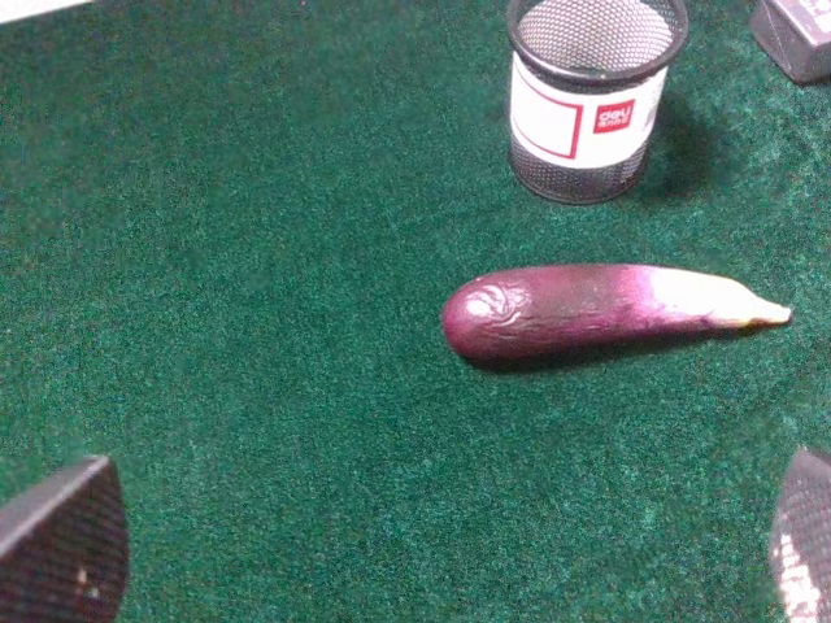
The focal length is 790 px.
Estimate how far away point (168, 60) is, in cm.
54.5
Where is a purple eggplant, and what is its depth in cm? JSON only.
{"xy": [597, 309], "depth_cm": 37.6}
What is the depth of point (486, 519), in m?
0.36
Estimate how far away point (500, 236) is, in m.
0.45
